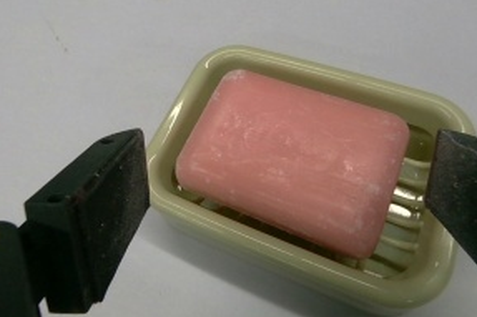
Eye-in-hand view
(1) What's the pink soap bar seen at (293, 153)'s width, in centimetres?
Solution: From the image, the width of the pink soap bar seen at (293, 153) is estimated at 5.1 centimetres.
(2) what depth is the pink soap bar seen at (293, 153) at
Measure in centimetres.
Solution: The distance from the camera to the pink soap bar seen at (293, 153) is 12.8 centimetres.
